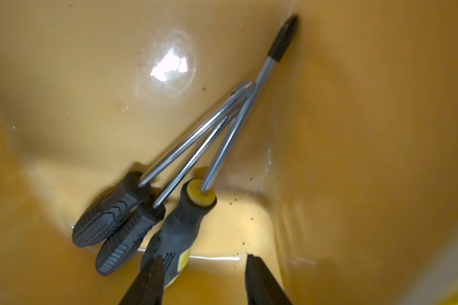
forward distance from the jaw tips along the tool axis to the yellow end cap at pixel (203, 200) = 3 cm
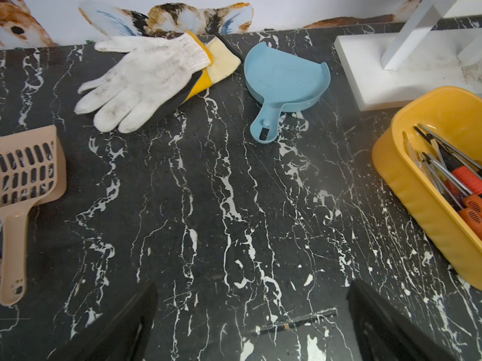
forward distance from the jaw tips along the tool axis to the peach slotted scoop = 17 cm
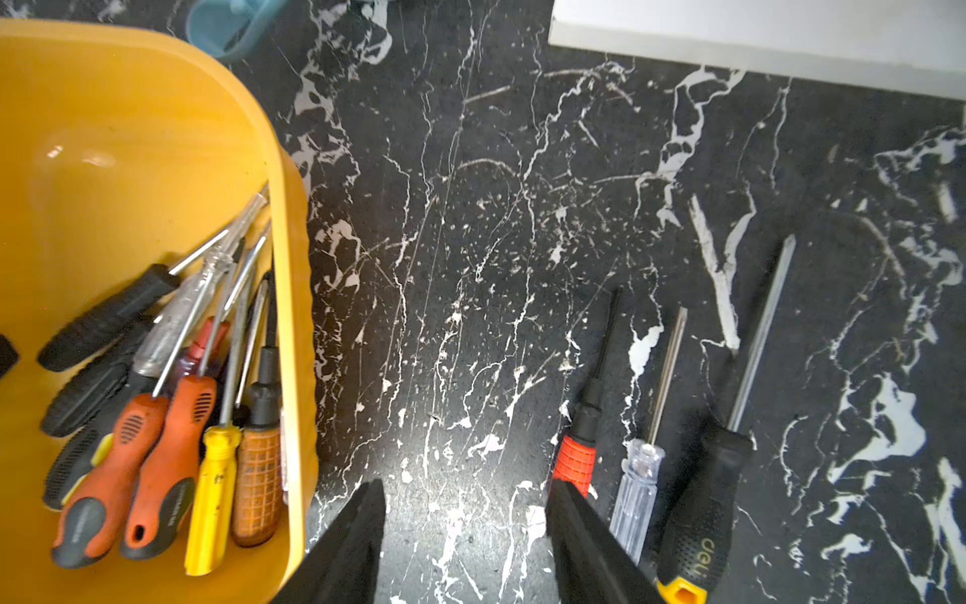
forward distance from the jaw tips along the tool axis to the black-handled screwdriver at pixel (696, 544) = 4 cm
